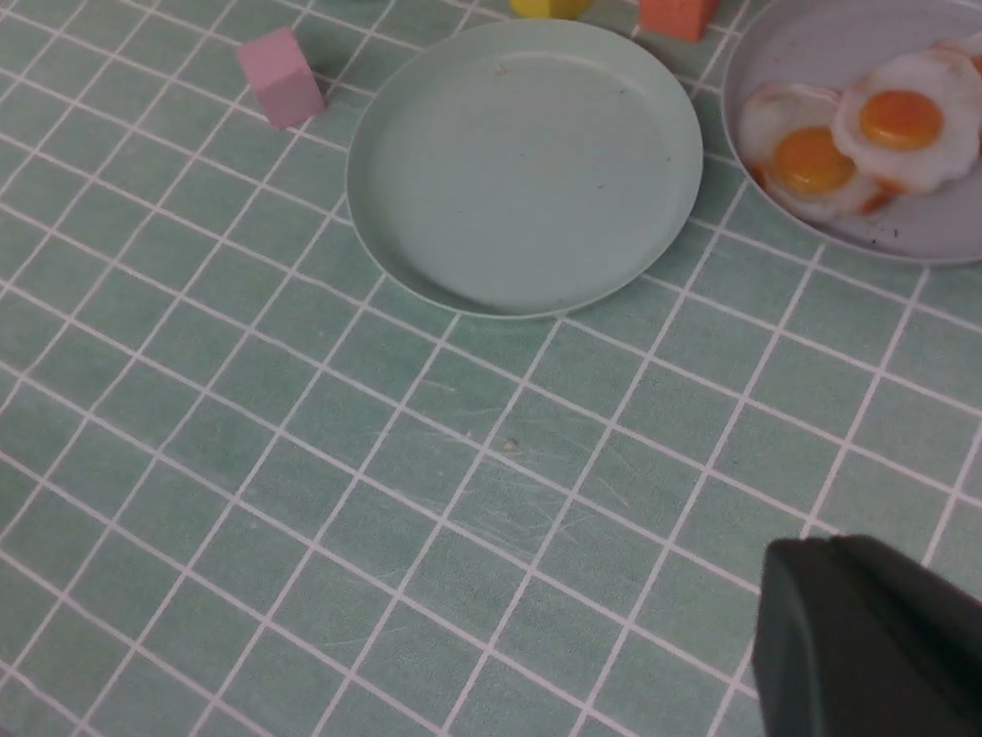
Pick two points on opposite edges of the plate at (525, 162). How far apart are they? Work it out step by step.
True span ≈ 18.8 cm
Edge pixels: (347, 168), (701, 168)
Span in the image = 701 − 347 = 354 px
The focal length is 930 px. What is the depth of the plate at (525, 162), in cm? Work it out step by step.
Depth = focal length × true span ÷ span in the image = 930 × 18.8 ÷ 354 = 49.4 cm
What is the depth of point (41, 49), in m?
0.605
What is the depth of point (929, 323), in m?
0.439
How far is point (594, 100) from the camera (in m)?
0.517
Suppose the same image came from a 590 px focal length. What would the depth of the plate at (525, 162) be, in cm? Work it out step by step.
Depth = focal length × true span ÷ span in the image = 590 × 18.8 ÷ 354 = 31.3 cm
